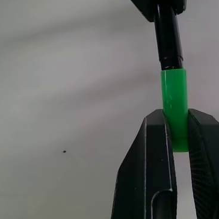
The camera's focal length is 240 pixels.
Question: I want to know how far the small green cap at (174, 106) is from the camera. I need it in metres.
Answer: It's roughly 0.095 m from the lens.

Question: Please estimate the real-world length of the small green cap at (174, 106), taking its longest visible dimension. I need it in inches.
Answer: Best guess, 1.3 in.

